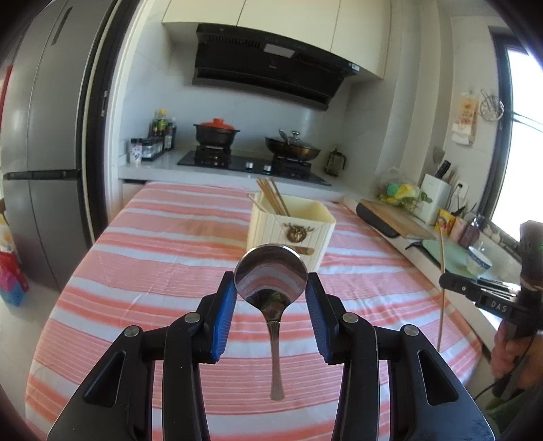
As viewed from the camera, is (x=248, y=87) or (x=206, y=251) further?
(x=248, y=87)

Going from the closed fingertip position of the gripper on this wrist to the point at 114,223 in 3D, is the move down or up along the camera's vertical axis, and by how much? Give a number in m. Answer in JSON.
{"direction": "up", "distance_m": 0.038}

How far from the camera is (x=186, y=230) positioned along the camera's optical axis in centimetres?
47.9

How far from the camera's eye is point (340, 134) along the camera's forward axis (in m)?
1.36

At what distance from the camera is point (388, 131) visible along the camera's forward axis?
940 millimetres

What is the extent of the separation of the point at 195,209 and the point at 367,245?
0.54m

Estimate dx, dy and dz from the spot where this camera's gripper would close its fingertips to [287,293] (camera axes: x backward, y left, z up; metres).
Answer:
(0.014, -0.010, -0.005)

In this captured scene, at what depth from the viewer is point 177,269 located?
1.173ft

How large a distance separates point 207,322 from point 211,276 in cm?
30.9

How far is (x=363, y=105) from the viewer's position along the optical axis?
1104 mm

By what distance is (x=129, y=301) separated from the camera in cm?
26.0

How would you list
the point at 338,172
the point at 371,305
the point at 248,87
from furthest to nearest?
the point at 338,172
the point at 248,87
the point at 371,305

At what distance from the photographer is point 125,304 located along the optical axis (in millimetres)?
251

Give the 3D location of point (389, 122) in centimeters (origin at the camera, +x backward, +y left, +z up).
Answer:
(-91.6, -65.7, 55.8)

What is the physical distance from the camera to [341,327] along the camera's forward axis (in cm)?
7.2

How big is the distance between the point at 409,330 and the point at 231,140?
3.583 feet

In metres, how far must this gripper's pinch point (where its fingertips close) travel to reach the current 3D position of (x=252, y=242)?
0.28

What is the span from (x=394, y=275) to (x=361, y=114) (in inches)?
43.63

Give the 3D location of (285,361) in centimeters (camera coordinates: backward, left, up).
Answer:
(-24.2, -2.1, -18.7)

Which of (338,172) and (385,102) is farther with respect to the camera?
(338,172)

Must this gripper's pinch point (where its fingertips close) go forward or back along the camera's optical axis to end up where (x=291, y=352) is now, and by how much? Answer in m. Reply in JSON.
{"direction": "forward", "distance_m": 0.126}

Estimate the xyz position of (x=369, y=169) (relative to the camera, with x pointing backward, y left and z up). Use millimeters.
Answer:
(-1087, -575, 315)

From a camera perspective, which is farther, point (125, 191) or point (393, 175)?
point (393, 175)

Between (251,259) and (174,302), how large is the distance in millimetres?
246

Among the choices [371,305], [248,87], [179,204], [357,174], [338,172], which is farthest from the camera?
[338,172]

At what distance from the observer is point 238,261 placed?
42.7 centimetres

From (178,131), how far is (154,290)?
46.06 inches
